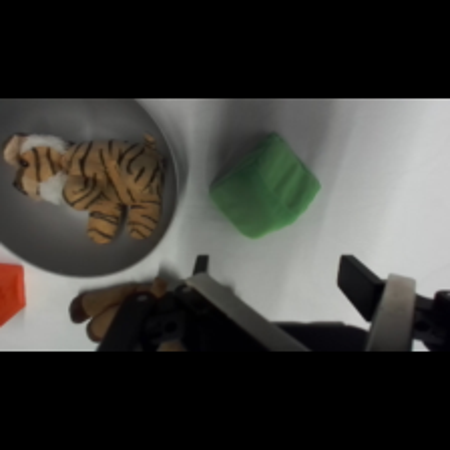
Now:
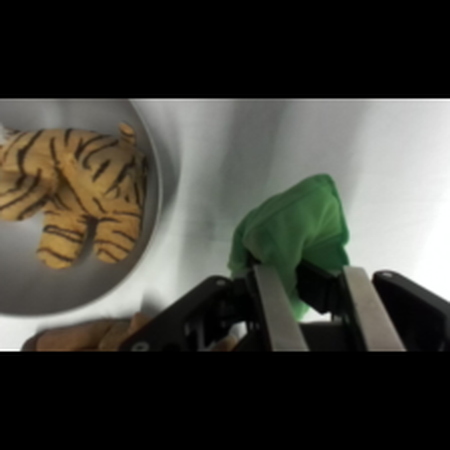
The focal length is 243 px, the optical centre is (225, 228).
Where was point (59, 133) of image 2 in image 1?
[104, 145]
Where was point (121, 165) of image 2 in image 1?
[152, 170]
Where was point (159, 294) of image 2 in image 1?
[172, 263]
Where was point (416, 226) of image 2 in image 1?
[373, 210]
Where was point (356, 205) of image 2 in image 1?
[325, 194]
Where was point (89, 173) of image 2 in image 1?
[132, 177]
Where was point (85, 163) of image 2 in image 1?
[128, 170]
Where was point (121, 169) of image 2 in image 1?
[152, 173]
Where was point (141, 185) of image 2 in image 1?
[161, 181]
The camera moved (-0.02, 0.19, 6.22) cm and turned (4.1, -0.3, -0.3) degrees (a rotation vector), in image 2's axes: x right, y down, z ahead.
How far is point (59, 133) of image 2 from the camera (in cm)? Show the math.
Same point in image 1: (104, 145)
Lens distortion: small
Corrected for the turn = (104, 145) rotated by (-4.1, 0.3, 0.3) degrees = (109, 164)
Shift in x = 109 - 59 = 50 px
Pixels from centre = 109 - 225 = -116 px
Depth = (focal length * move right - pixels from centre * move ahead) / shift = (243 * (-0.02) - (-116) * 6.22) / 50 = (-4.86 - (-721.52)) / 50 = 716.66 / 50 = 14.3 cm
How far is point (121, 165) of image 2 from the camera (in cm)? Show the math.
Same point in image 1: (152, 170)
Lens distortion: small
Corrected for the turn = (152, 170) rotated by (-4.1, 0.3, 0.3) degrees = (155, 188)
Shift in x = 155 - 121 = 34 px
Pixels from centre = 155 - 225 = -70 px
Depth = (focal length * move right - pixels from centre * move ahead) / shift = (243 * (-0.02) - (-70) * 6.22) / 34 = (-4.86 - (-435.4)) / 34 = 430.54 / 34 = 12.7 cm
